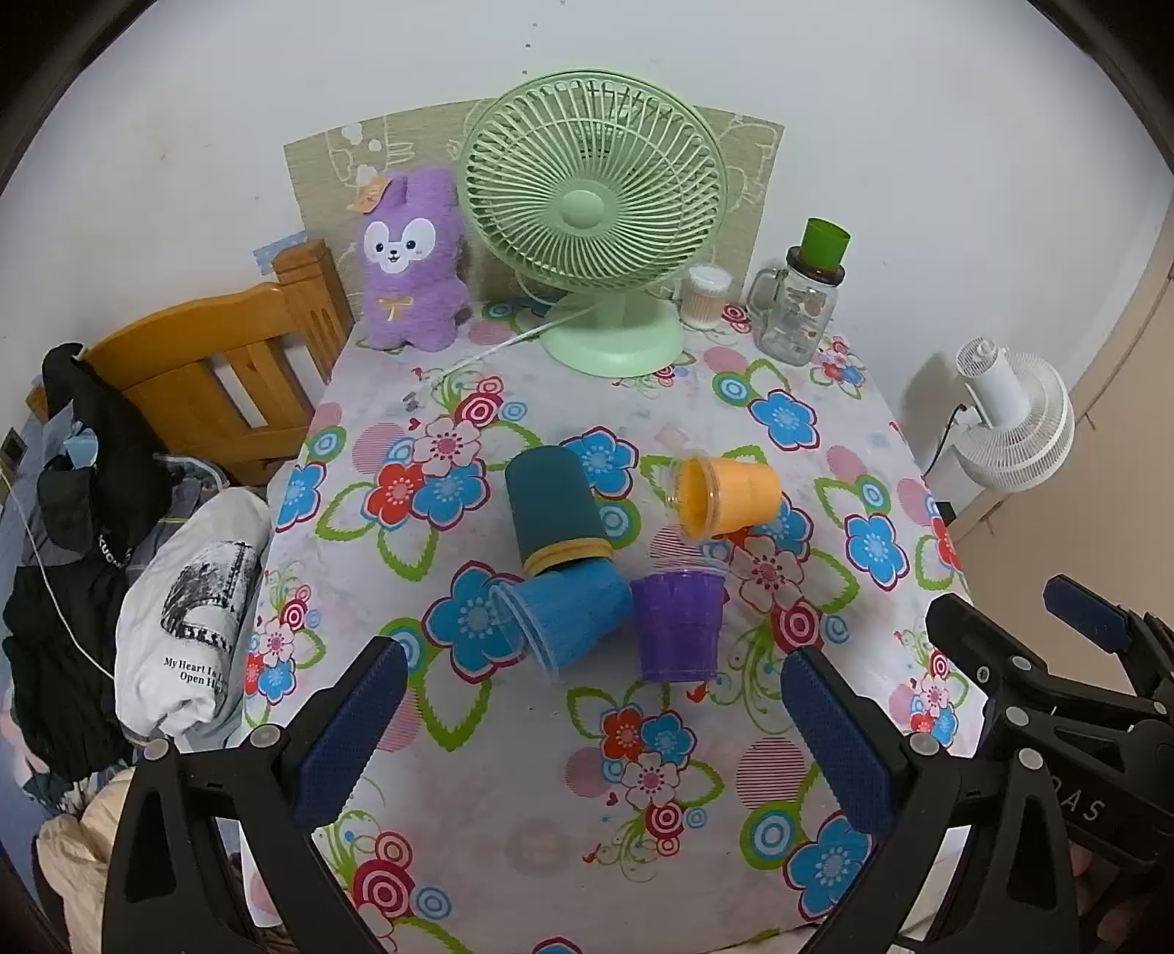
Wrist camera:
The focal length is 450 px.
Tell me if the blue cup seen at (x=556, y=614) is wider than 3 cm. Return a boolean.

true

In the real world, how wide is the orange cup seen at (x=719, y=494)? Reply in plain English.

Something like 5.9 cm.

check: width of the purple cup seen at (x=679, y=604) < 3 cm? Return a boolean.

false

